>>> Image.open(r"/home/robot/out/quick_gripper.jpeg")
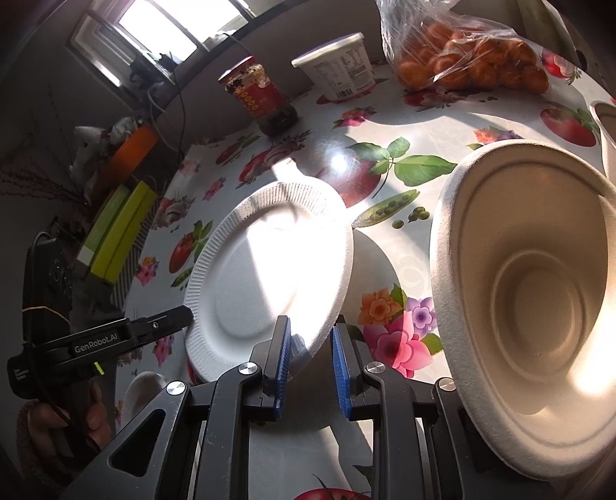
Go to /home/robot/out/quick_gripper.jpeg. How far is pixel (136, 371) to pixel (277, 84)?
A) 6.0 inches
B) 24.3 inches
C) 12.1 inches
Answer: B
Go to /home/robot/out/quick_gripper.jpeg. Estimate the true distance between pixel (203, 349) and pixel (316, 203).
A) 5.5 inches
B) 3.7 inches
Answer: A
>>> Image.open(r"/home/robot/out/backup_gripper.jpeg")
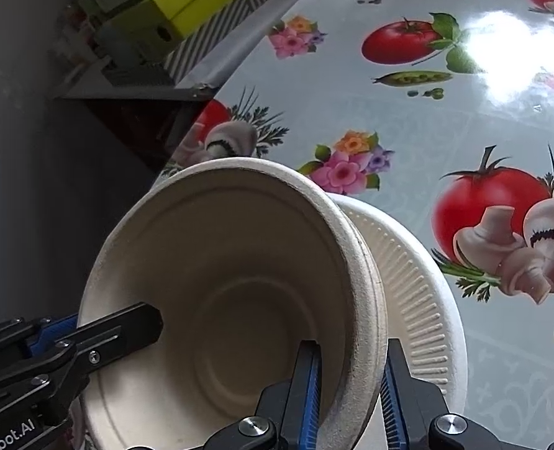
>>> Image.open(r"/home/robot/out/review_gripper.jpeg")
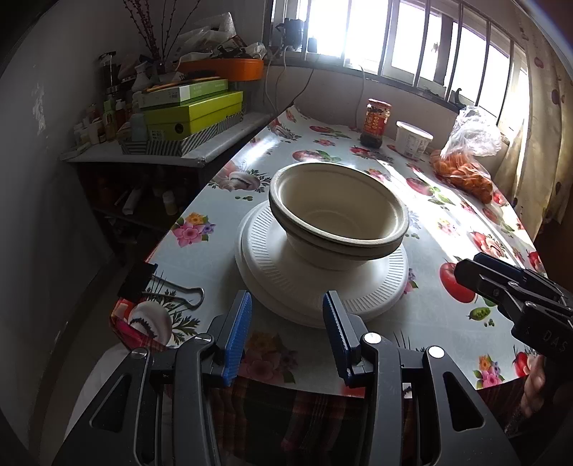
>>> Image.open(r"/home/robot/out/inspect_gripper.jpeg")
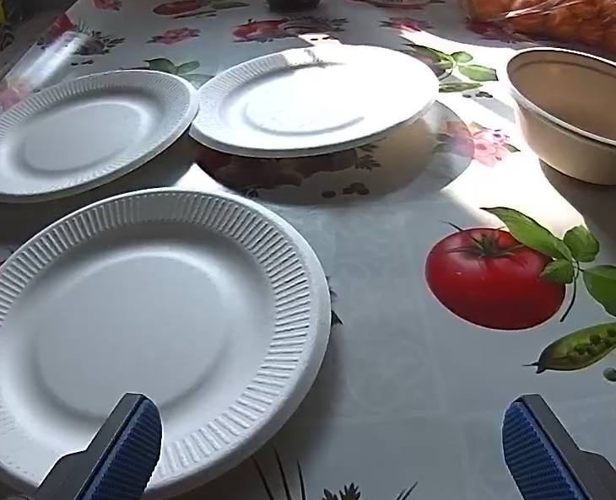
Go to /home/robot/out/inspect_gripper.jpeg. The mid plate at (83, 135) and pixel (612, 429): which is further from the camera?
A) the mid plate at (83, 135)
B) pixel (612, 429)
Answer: A
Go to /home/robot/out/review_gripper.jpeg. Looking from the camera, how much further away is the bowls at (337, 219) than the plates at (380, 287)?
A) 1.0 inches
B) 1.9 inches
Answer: B
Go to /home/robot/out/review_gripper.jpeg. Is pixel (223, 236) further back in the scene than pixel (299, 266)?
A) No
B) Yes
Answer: B
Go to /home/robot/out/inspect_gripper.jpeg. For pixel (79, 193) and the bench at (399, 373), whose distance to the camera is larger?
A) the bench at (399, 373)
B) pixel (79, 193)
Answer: B
